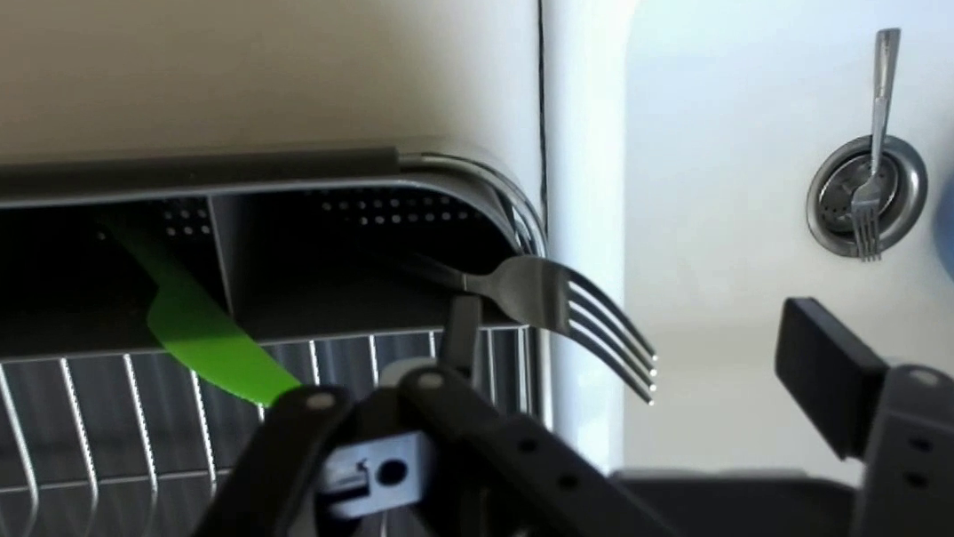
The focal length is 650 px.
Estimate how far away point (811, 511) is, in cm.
8.9
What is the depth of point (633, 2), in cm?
33.4
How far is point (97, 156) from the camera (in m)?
0.347
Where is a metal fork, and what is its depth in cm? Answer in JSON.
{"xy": [867, 194], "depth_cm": 57.8}
